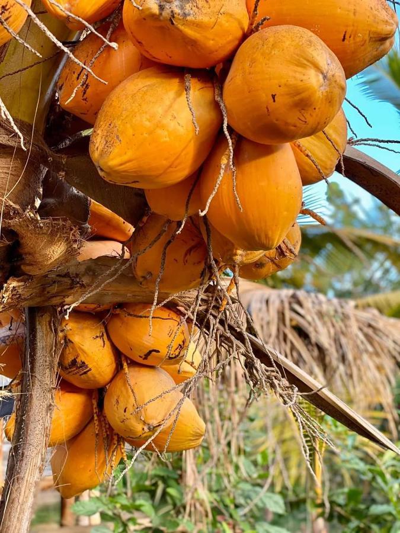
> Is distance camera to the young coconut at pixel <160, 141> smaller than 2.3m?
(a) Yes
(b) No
a
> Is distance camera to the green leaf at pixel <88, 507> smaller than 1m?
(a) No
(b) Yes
a
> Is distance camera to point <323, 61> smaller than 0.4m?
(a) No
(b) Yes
a
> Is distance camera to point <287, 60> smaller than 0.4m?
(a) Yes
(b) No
b
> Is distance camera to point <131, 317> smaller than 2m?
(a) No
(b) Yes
b
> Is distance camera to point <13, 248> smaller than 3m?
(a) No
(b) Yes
b
